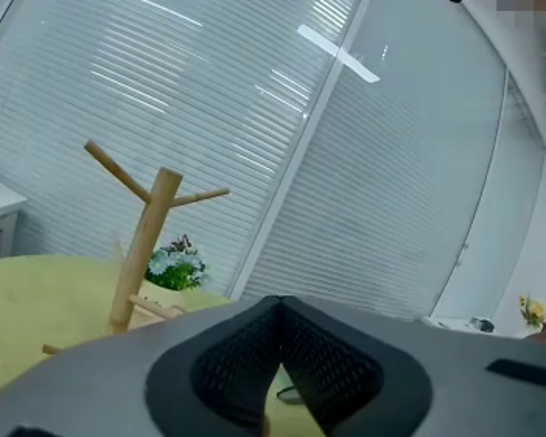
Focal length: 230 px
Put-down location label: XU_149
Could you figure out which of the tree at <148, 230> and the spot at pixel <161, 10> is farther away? The spot at pixel <161, 10> lies farther out.
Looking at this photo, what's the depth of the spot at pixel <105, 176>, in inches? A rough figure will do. About 23 inches.
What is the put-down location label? The put-down location label is XU_149.
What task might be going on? Unclear, perhaps working with a wooden rack
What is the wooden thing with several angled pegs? A small stand or rack
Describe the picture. A tilted view shows dark gripper fingers in front of a yellow-green table with a wooden peg stand and a pot of flowers, with large blind-covered glass panels behind.
